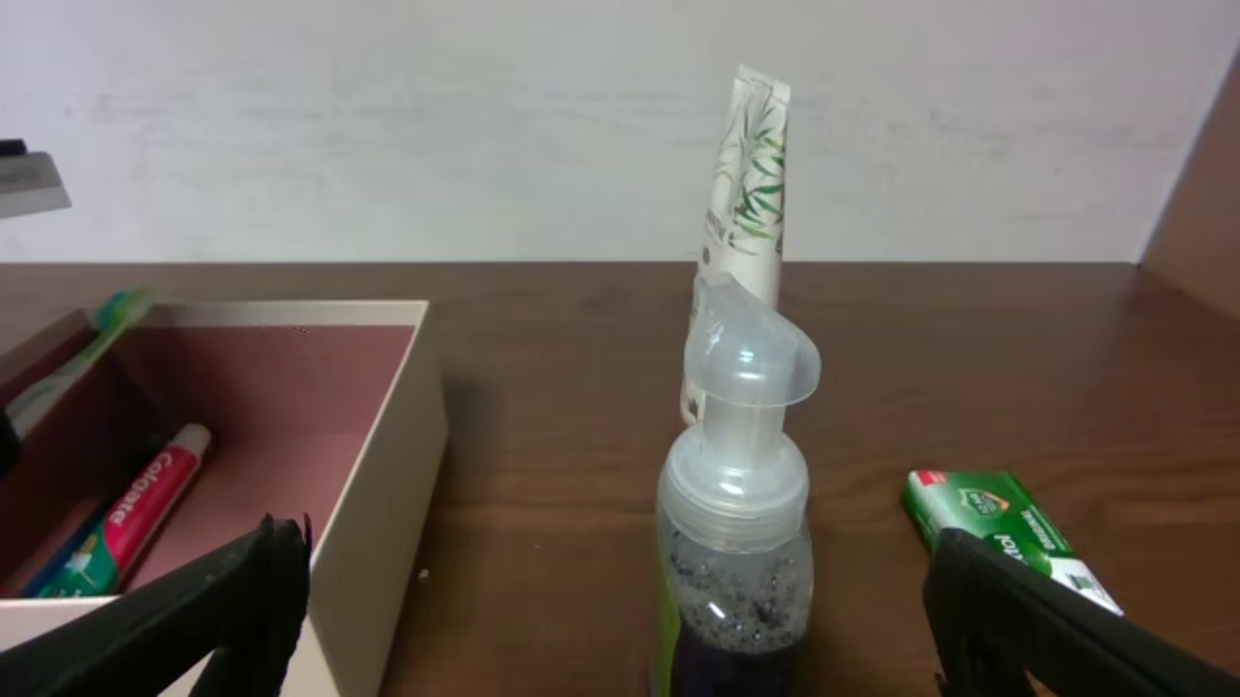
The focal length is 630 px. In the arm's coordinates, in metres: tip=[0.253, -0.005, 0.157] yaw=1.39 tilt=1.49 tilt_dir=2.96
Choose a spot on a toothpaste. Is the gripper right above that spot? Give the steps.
Toothpaste: pixel (101, 562)
Going straight down, the gripper lands: below the picture
Offset right in the picture ≈ -0.237 m
Offset up in the picture ≈ 0.132 m
Picture right, in the arm's axes = (cos(yaw), sin(yaw)) = (cos(1.39), sin(1.39)) = (0.180, 0.984)
Picture up, in the arm's axes = (-sin(yaw), cos(yaw)) = (-0.984, 0.180)
Move = offset right × picture right + offset up × picture up = -0.237 × (0.180, 0.984) + 0.132 × (-0.984, 0.180) = (-0.173, -0.209) m
Target = tip + move = (0.253, -0.005) + (-0.173, -0.209) = (0.080, -0.214) m
Distance to move = √((-0.173)² + (-0.209)²) = 0.271 m
Lined up (within 0.02 m)? 0.271 ≥ 0.02, so no
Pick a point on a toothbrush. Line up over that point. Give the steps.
Toothbrush: pixel (126, 306)
Going straight down, the gripper lands: below the picture
Offset right in the picture ≈ -0.269 m
Offset up in the picture ≈ 0.241 m
Picture right, in the arm's axes = (cos(yaw), sin(yaw)) = (cos(1.39), sin(1.39)) = (0.180, 0.984)
Picture up, in the arm's axes = (-sin(yaw), cos(yaw)) = (-0.984, 0.180)
Move = offset right × picture right + offset up × picture up = -0.269 × (0.180, 0.984) + 0.241 × (-0.984, 0.180) = (-0.286, -0.221) m
Target = tip + move = (0.253, -0.005) + (-0.286, -0.221) = (-0.033, -0.226) m
Distance to move = √((-0.286)² + (-0.221)²) = 0.361 m
Lined up to begin with (within 0.02 m)? 0.361 ≥ 0.02, so no
